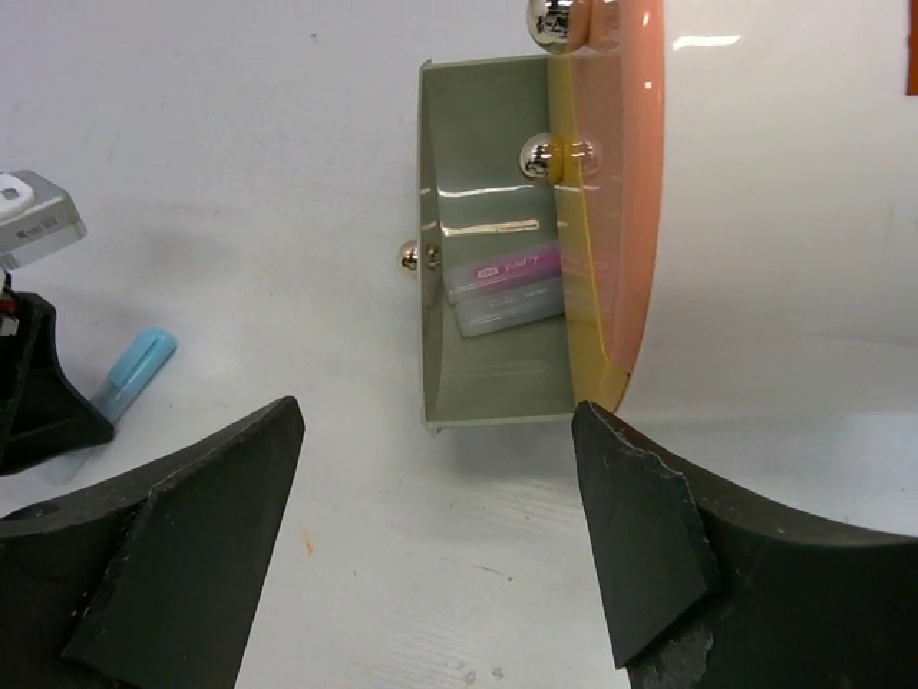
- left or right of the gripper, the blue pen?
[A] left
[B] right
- A
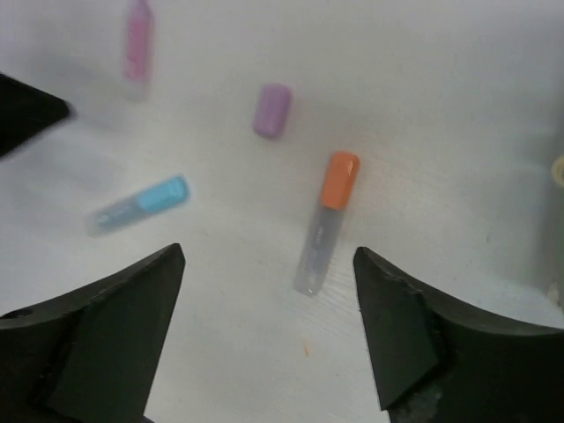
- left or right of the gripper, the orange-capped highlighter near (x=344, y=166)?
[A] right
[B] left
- A
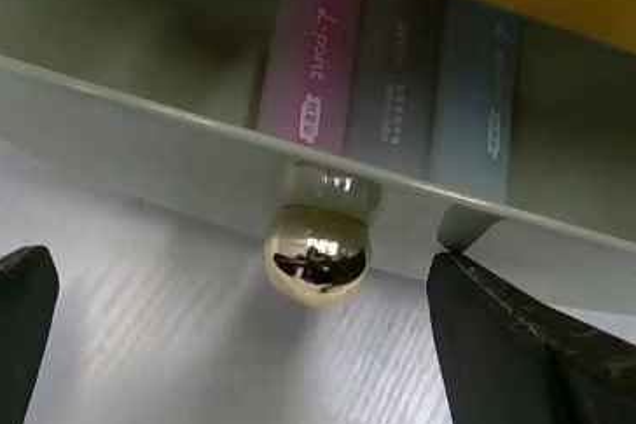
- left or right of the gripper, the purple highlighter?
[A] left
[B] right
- B
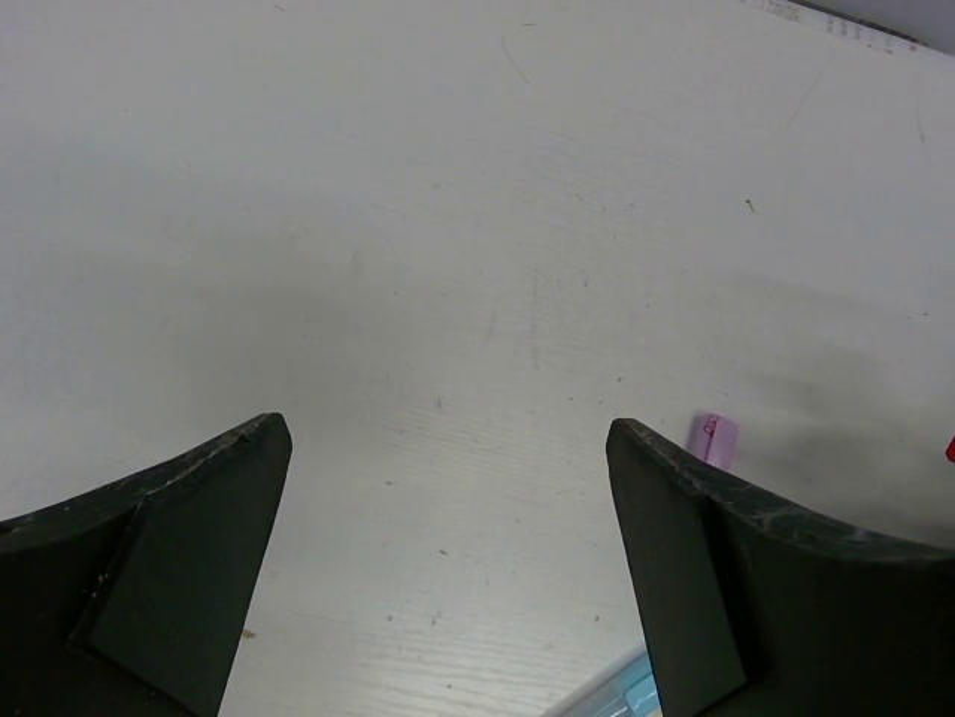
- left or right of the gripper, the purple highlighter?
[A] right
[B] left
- A
